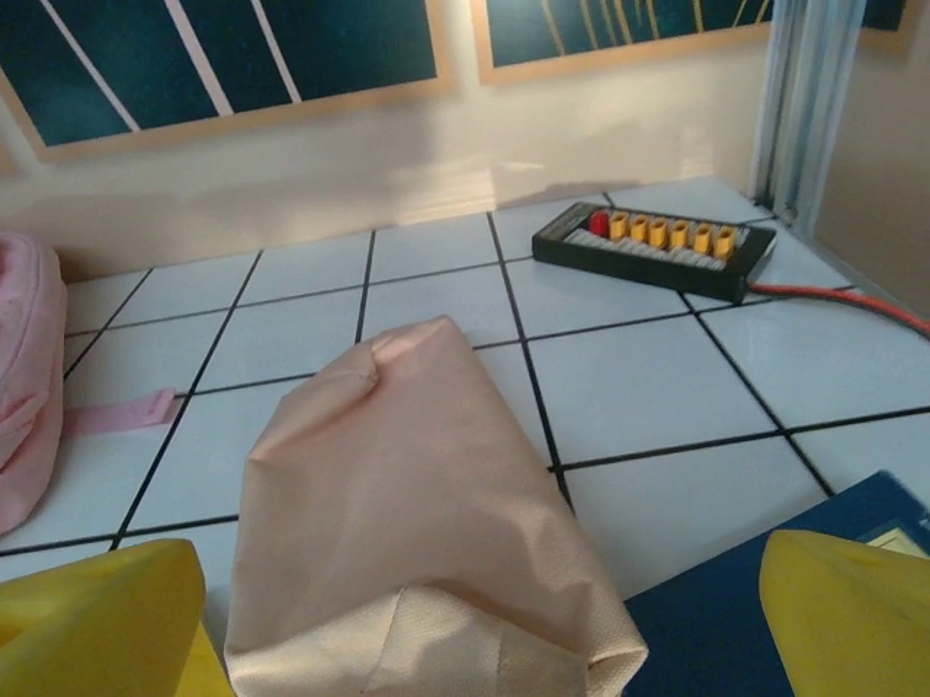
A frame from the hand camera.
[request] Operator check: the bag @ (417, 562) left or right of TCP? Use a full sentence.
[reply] With the gripper as reference, the bag @ (417, 562) sits to the left.
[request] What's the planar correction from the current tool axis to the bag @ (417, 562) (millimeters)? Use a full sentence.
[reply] In the end effector's frame, pointing the fingers straight at the bag @ (417, 562) calls for a shift of 18 mm to the left and 73 mm down.
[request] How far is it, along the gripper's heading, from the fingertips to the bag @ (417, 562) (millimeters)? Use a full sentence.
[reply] The forward offset of the bag @ (417, 562) from the gripper's fingertips along the gripper's axis is 70 mm.
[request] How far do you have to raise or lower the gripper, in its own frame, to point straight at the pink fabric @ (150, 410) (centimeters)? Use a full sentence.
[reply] The up/down move of the end effector in its own frame that lines it up with the pink fabric @ (150, 410) is 10.4 cm down.
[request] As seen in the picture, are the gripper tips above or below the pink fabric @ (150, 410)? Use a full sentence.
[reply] The gripper tips appear below the pink fabric @ (150, 410) in the picture.
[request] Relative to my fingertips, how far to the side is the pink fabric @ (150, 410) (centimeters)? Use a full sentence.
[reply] Taken left-right from the claw, the pink fabric @ (150, 410) is located 18.5 cm to the left.
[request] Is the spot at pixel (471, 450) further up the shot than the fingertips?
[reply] Yes.
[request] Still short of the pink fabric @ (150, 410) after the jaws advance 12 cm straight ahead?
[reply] Yes.
